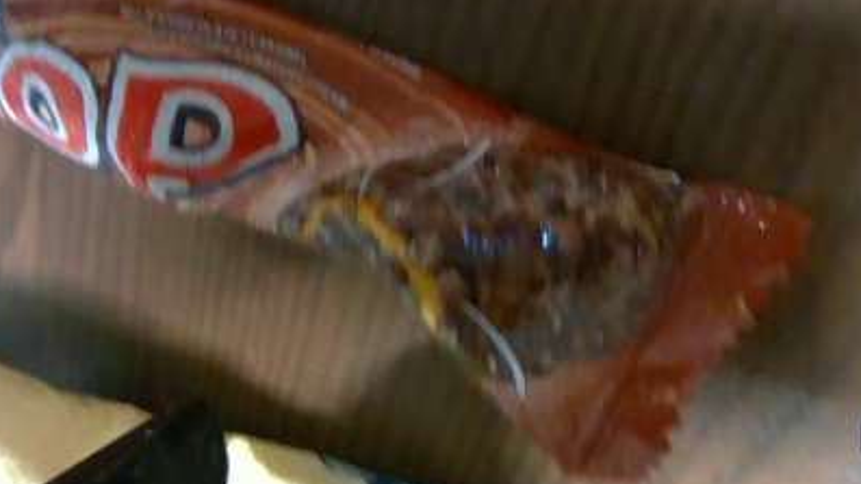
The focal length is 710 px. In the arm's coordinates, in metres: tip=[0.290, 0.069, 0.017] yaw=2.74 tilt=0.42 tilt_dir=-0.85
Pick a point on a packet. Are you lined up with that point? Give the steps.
Packet: pixel (588, 272)
Where the gripper would land: (544, 423)
Gap right in the picture ≈ 0.005 m
Gap up in the picture ≈ 0.023 m
Picture right, in the arm's axes = (cos(yaw), sin(yaw)) = (cos(2.74), sin(2.74)) = (-0.920, 0.391)
Picture up, in the arm's axes = (-sin(yaw), cos(yaw)) = (-0.391, -0.920)
Move = gap right · picture right + gap up · picture up = 0.005 · (-0.920, 0.391) + 0.023 · (-0.391, -0.920) = (-0.014, -0.019) m
New position = tip + move = (0.290, 0.069) + (-0.014, -0.019) = (0.276, 0.050) m
Distance to move = √((-0.014)² + (-0.019)²) = 0.024 m
Lined up (within 0.02 m)? 0.024 ≥ 0.02, so no
